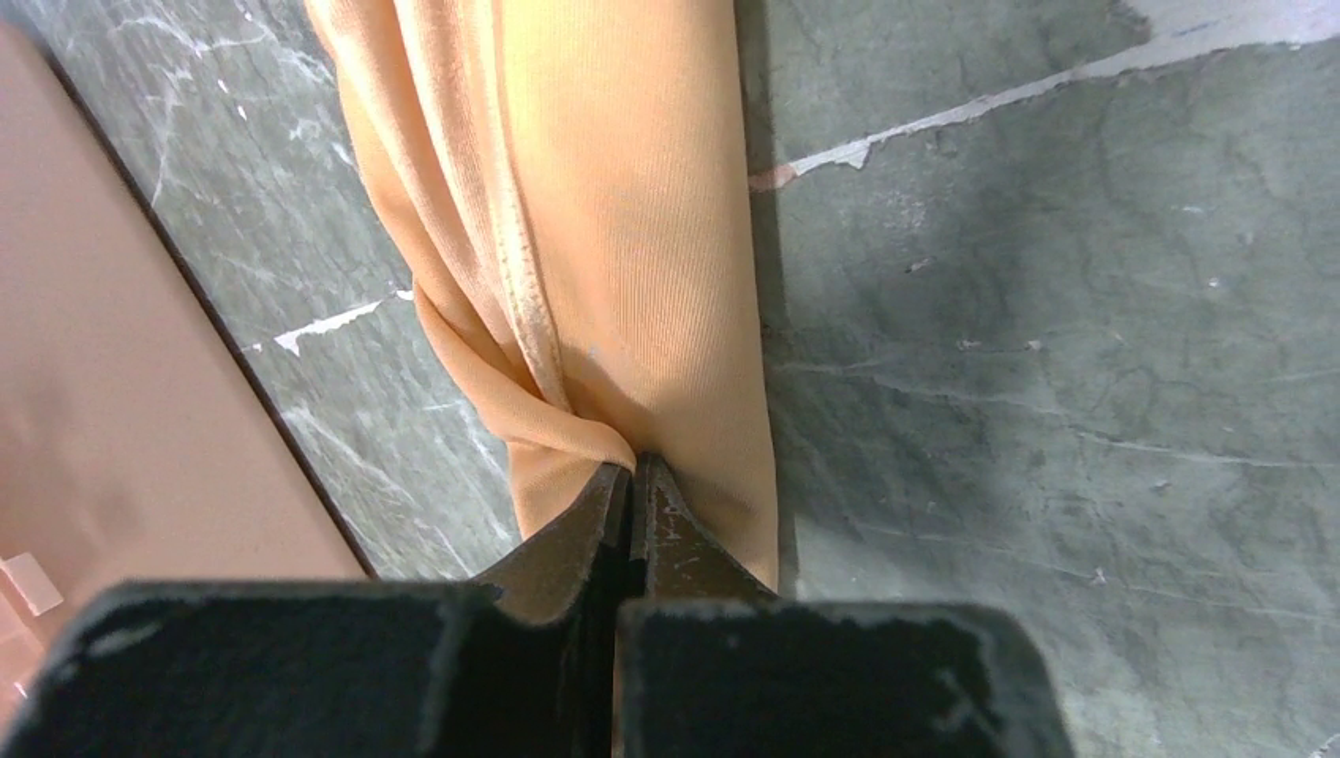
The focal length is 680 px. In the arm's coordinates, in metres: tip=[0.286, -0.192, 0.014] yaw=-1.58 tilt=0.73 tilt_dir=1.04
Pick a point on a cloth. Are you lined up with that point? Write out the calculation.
Cloth: pixel (545, 119)
Where the gripper would land if lowered vertically: (662, 446)
Error right in the picture ≈ -0.013 m
Error up in the picture ≈ 0.071 m
Picture right, in the arm's axes = (cos(yaw), sin(yaw)) = (cos(-1.58), sin(-1.58)) = (-0.009, -1.000)
Picture up, in the arm's axes = (-sin(yaw), cos(yaw)) = (1.000, -0.009)
Move = error right * picture right + error up * picture up = -0.013 * (-0.009, -1.000) + 0.071 * (1.000, -0.009) = (0.071, 0.012) m
Goal = tip + move = (0.286, -0.192) + (0.071, 0.012) = (0.357, -0.180) m
Distance to move = sqrt(0.071^2 + 0.012^2) = 0.072 m
Lined up (within 0.02 m)? 0.072 >= 0.02, so no
